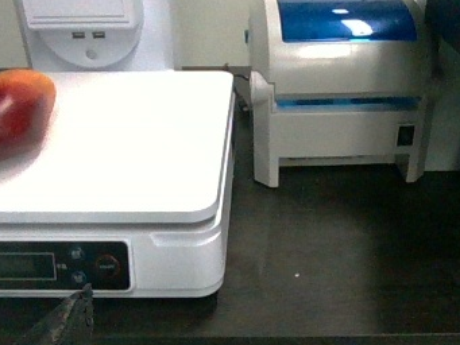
Q1. Left/right offset of the mango with respect to the end effector? (in inches) No need to be exact. Reply in plain English.
A1. For the fingers to line up with the mango, the hand should shift 8 inches left.

Q2. So how far away from us is the mango in this picture? (in inches) No need to be exact. Reply in plain English.
A2. The camera sees the mango at a depth of 15 inches.

